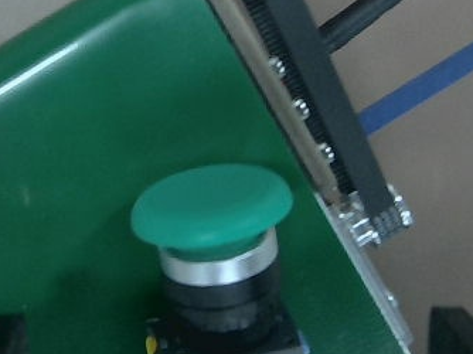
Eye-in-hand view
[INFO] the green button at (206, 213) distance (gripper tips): 3 centimetres
